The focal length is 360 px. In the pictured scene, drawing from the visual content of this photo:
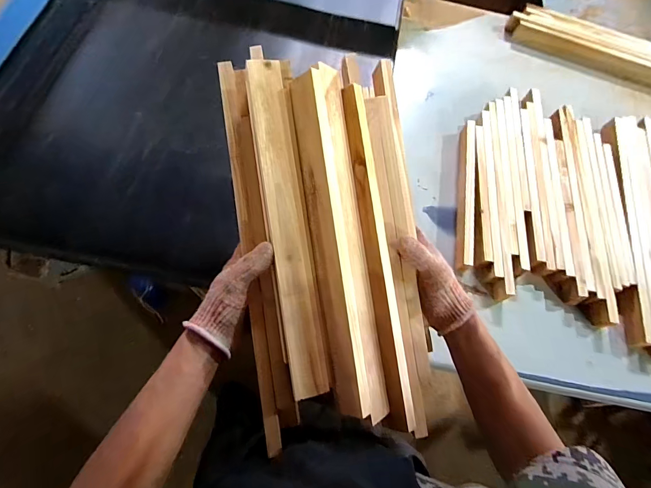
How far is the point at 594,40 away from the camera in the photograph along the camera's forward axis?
0.873 m

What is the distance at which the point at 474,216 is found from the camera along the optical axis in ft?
2.140

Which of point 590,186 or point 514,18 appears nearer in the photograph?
point 590,186

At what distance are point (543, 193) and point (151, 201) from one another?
753 mm

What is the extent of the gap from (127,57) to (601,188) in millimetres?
1008

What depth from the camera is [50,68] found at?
0.733 m

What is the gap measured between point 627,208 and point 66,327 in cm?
159.5

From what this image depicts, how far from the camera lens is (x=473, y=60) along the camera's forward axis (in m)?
0.883

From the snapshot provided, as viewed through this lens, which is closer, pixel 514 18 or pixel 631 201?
pixel 631 201

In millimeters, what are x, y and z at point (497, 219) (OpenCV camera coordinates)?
(314, -45, 656)

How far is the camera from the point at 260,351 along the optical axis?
0.421 metres

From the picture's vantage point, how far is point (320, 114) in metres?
0.408

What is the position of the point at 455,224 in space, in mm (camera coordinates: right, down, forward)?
(248, -37, 684)

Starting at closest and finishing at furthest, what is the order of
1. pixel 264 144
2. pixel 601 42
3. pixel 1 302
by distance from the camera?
pixel 264 144
pixel 601 42
pixel 1 302

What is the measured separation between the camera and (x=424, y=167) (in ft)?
2.378

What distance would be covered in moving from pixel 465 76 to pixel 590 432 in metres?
1.553

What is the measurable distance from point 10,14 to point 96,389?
1.106 m

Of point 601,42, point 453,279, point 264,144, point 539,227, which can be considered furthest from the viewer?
point 601,42

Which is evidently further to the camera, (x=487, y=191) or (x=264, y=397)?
(x=487, y=191)

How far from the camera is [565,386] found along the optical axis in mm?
595

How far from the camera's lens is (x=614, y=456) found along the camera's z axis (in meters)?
1.473

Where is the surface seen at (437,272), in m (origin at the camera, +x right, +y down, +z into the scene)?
(0.137, 0.035, 0.437)

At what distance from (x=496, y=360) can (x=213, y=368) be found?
0.342m
